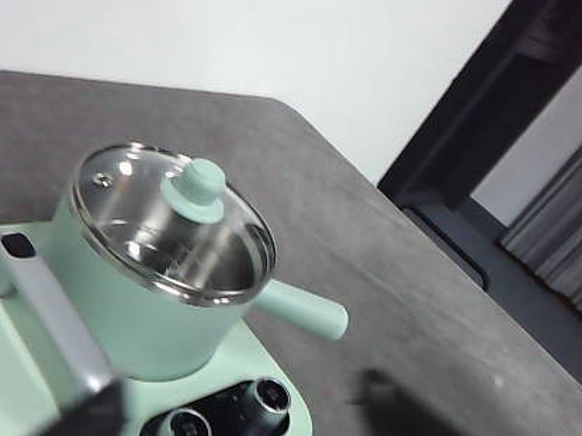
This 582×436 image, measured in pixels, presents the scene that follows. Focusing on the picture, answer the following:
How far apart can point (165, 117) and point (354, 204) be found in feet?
1.045

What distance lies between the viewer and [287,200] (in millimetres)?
885

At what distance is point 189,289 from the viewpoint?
1.284 ft

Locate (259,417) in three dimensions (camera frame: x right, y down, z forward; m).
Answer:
(-0.022, 0.142, 0.449)

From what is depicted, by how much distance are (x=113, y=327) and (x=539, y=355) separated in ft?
2.309

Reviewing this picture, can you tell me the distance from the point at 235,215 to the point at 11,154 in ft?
0.977

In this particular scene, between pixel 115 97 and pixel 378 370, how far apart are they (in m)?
0.490

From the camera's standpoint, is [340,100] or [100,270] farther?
[340,100]

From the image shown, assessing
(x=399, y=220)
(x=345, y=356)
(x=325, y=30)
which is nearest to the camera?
(x=345, y=356)

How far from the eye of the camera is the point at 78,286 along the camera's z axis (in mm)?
396

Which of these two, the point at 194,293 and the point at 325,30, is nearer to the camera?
the point at 194,293

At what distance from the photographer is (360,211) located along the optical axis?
98.4 cm

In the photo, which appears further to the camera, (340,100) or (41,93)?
(340,100)

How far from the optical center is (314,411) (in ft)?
1.929

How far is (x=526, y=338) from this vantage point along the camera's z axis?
37.17 inches

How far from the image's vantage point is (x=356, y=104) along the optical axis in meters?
1.393

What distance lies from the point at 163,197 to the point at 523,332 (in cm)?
70.4

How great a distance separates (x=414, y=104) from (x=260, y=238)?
3.875 ft

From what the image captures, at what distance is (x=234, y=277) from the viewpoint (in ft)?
1.429

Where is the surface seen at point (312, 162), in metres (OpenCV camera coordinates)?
(0.035, -0.090, 1.036)

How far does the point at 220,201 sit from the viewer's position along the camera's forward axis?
17.74 inches

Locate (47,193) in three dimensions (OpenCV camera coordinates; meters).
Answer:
(-0.241, -0.024, 0.618)

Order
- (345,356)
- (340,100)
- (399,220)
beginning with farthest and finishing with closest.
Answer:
(340,100)
(399,220)
(345,356)
